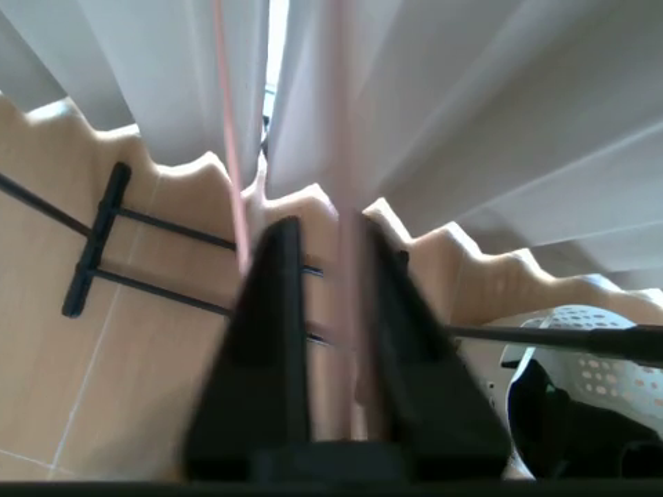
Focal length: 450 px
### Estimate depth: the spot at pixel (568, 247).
approximately 1.124 m

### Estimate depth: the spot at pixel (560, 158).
approximately 0.657 m

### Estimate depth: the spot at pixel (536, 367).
approximately 1.250 m

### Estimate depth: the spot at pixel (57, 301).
approximately 1.054 m

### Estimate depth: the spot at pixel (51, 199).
approximately 1.098 m

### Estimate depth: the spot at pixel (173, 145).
approximately 1.040 m

